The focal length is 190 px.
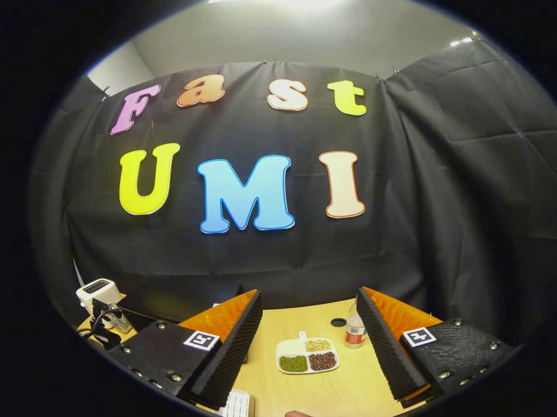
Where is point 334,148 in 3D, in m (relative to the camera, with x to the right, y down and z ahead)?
(0.210, -0.266, 0.675)

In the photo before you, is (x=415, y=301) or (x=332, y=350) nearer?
(x=332, y=350)

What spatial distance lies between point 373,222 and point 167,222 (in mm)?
777

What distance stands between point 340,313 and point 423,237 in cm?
49.4

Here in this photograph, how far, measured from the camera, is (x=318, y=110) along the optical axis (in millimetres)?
681

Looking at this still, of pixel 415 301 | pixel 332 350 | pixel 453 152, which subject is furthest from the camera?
pixel 415 301

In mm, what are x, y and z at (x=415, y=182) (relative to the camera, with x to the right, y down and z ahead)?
(585, -134, 649)

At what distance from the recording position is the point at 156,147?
0.606 meters

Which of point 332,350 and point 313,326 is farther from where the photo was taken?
point 313,326

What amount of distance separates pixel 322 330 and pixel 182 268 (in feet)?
1.736

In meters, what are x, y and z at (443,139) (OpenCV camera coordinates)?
(0.639, -0.330, 0.484)

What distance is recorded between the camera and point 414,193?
2.124ft

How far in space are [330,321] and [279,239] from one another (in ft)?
1.184

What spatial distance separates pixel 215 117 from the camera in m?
0.635

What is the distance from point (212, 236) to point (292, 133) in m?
0.510

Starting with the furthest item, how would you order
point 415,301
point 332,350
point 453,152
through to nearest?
1. point 415,301
2. point 453,152
3. point 332,350

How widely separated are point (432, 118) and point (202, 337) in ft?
3.167

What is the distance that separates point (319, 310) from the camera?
556 millimetres

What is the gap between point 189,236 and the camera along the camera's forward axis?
0.603 meters

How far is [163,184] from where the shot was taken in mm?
603

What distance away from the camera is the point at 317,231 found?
64.5 cm

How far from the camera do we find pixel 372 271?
2.130ft

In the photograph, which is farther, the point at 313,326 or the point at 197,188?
the point at 197,188
